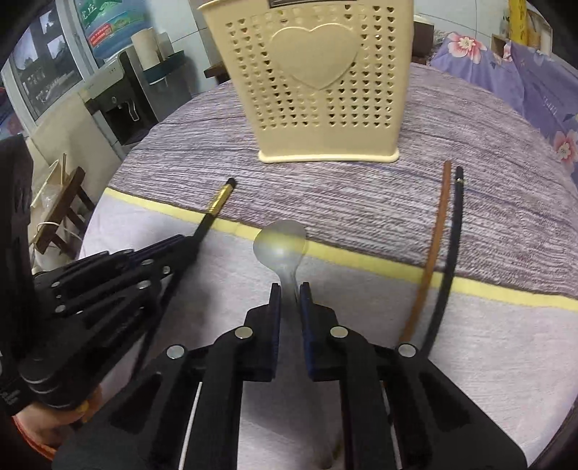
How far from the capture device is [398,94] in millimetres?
123

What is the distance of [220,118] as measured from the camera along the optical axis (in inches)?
11.36

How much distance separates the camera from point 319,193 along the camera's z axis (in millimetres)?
170

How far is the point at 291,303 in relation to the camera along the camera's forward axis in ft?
0.42

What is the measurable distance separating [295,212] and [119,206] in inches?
9.27

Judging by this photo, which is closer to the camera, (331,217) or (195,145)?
(331,217)

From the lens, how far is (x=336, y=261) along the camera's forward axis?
13.7 cm

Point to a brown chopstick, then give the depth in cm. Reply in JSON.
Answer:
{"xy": [431, 249], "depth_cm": 12.5}

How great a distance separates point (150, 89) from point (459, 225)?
3.166 feet

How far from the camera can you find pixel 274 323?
8.6 cm

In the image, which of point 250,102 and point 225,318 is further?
point 250,102

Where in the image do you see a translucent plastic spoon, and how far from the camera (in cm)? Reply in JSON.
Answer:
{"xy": [281, 242], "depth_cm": 15.0}

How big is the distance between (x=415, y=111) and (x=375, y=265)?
227 mm

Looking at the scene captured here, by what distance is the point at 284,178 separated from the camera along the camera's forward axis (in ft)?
0.61

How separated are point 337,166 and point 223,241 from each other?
0.374 feet

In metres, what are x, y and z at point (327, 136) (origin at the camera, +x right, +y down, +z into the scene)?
(0.031, -0.080, 0.169)

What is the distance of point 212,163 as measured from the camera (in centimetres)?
22.3

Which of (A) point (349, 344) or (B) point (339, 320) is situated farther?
(B) point (339, 320)

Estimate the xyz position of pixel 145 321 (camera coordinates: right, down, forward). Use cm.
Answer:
(-6.4, 3.9, 7.8)
